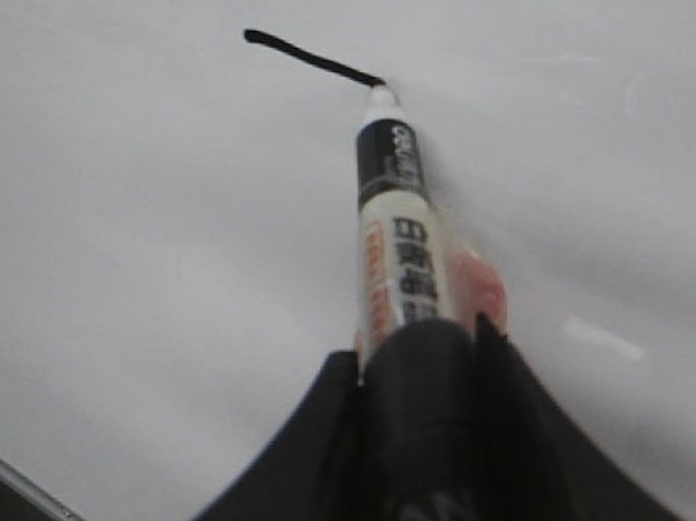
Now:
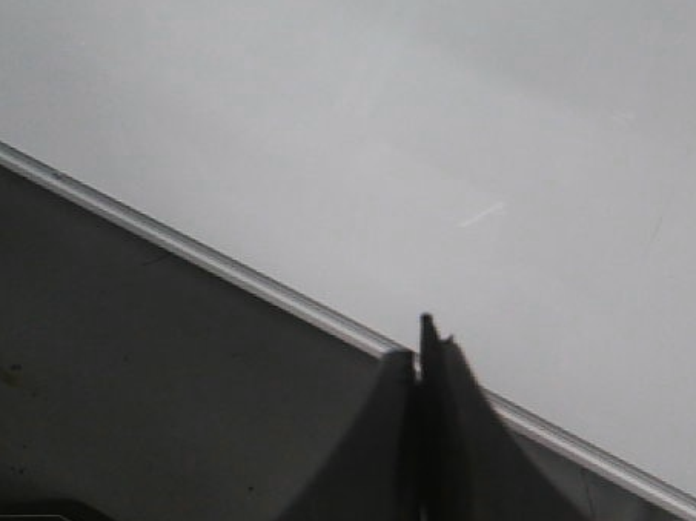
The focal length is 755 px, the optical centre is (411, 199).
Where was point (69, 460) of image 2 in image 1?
out of view
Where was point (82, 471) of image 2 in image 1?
out of view
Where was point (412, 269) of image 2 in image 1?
out of view
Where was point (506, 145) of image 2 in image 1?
out of view
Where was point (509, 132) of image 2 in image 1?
out of view
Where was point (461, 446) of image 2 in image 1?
on the gripper
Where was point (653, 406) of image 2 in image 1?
out of view
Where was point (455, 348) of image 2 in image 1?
on the gripper
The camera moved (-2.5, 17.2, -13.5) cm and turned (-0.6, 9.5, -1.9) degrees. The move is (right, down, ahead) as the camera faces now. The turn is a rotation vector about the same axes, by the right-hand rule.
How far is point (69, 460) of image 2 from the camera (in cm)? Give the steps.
In image 1: out of view, so can't triangulate
Depth by eye ≈ 108.0 cm
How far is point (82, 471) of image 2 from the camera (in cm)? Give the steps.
In image 1: out of view, so can't triangulate
Depth by eye ≈ 107.5 cm
